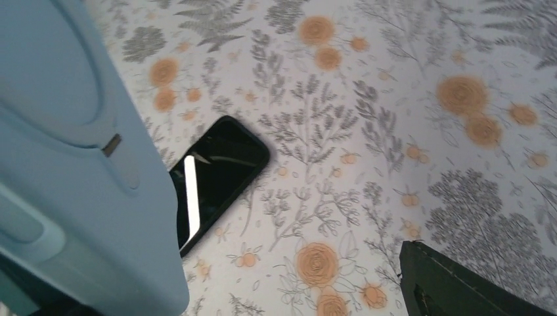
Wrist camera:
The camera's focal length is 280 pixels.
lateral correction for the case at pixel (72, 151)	left
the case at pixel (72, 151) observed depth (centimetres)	6.7
